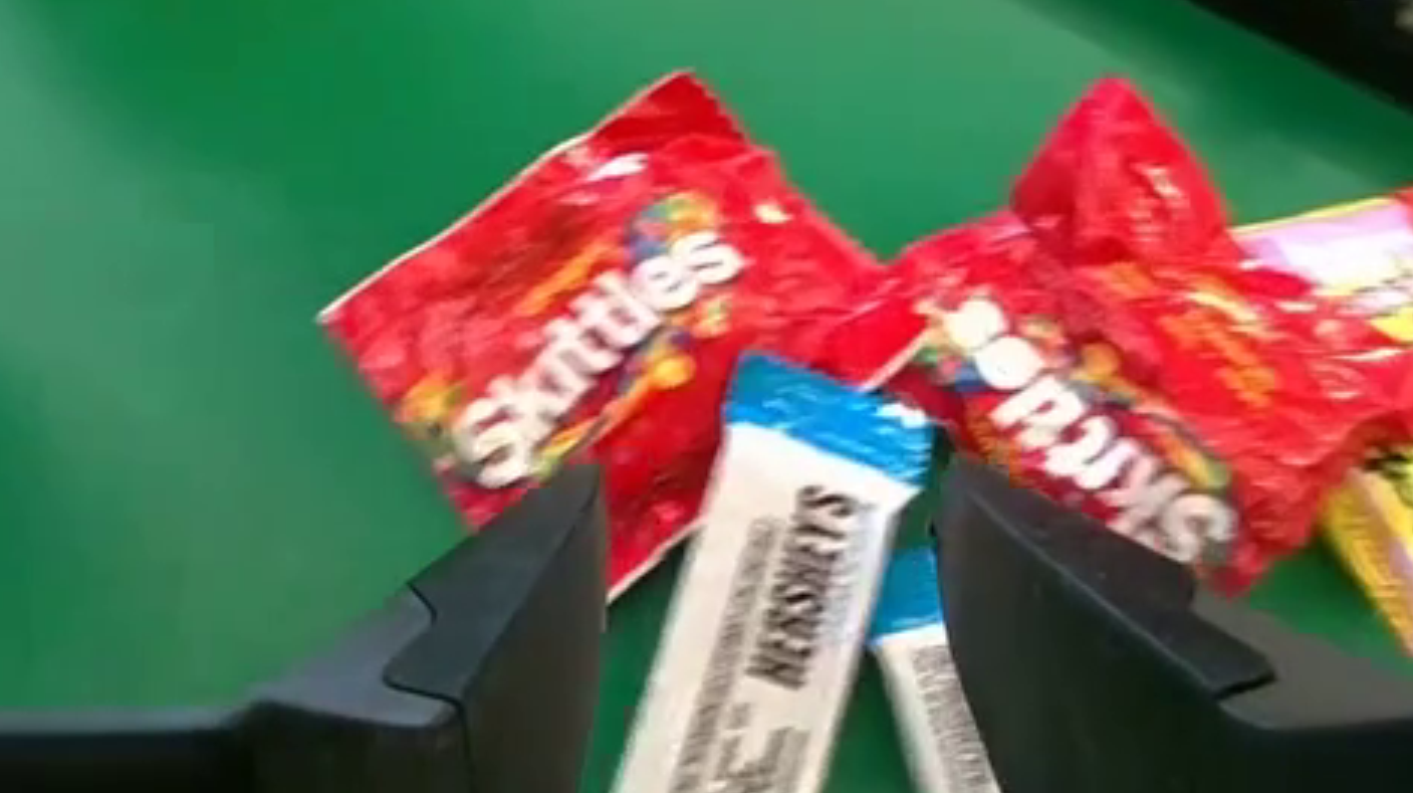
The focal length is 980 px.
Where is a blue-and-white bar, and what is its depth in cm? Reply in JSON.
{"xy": [769, 580], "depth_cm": 15.3}
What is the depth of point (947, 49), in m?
0.195
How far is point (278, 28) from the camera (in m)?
0.194
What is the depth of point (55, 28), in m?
0.194
